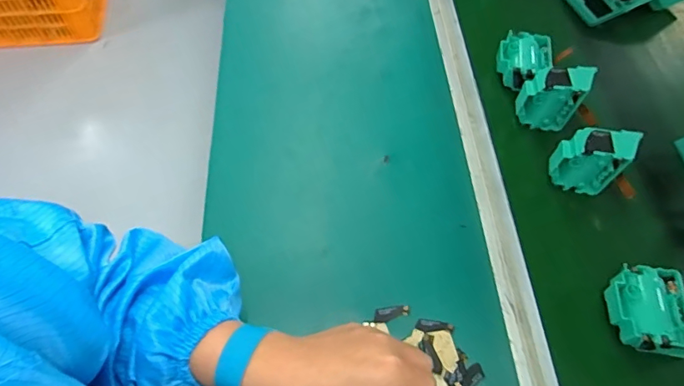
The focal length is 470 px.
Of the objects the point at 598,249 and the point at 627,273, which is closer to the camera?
the point at 627,273

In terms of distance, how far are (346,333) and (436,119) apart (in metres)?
0.314

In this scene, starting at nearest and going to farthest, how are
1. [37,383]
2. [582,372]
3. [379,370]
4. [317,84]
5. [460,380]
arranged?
[37,383]
[379,370]
[460,380]
[582,372]
[317,84]

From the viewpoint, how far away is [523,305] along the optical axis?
18.12 inches

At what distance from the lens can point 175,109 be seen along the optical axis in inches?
64.88

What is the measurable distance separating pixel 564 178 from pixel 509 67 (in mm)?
163

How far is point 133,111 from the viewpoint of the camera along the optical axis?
5.431 ft

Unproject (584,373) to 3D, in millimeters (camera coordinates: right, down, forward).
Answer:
(239, 178, 461)

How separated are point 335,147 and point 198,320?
27.5 cm

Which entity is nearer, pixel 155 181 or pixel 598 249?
pixel 598 249

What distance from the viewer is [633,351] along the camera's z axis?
0.446m

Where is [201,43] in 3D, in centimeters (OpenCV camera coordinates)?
(-49.8, -53.1, 165.5)

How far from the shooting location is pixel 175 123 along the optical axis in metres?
1.648

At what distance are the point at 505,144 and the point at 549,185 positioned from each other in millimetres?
73

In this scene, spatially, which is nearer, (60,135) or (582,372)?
(582,372)

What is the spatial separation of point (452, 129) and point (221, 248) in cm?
32.3

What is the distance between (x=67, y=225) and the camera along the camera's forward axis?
33.2cm

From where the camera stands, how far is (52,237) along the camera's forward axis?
1.048 ft

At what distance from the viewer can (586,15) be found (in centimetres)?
69.1

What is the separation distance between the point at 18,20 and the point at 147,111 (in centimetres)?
47.5

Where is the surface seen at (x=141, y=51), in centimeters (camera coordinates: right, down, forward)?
(-70.7, -49.8, 164.4)

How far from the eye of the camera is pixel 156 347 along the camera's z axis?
1.049 feet

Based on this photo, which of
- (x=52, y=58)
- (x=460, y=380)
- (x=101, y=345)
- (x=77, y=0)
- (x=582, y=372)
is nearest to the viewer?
(x=101, y=345)
